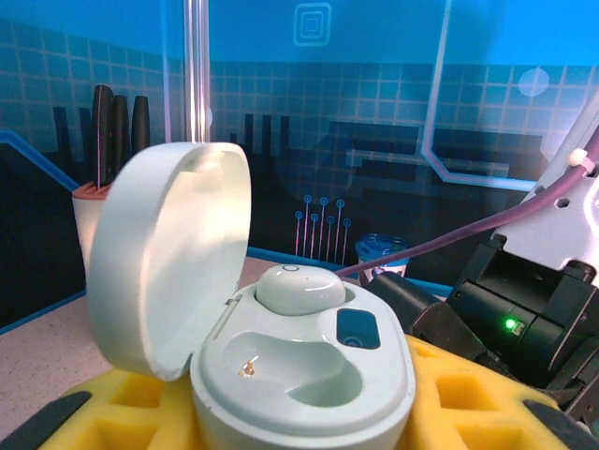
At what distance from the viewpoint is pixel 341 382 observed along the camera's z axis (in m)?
0.06

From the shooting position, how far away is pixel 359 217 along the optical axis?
30.01 inches

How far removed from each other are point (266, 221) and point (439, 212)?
37.7cm

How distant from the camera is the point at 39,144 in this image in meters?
0.53

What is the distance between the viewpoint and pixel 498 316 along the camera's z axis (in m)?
0.20

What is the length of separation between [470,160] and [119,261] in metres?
0.71

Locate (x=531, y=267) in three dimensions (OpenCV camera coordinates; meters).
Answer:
(0.129, 0.024, 0.201)

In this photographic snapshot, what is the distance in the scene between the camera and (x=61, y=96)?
55.2 cm

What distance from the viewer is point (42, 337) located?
483mm

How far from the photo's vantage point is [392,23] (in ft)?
2.14

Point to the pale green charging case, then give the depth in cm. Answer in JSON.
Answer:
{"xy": [308, 376], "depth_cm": 6.5}

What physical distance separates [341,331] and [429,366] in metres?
0.02

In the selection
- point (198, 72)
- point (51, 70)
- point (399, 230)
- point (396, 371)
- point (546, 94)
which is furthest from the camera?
point (198, 72)

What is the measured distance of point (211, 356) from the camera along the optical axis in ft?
0.21

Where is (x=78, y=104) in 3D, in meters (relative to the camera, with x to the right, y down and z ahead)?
(-0.355, -0.192, 0.579)

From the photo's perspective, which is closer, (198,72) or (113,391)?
(113,391)

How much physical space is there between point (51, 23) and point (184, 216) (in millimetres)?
626

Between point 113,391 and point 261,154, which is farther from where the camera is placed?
point 261,154
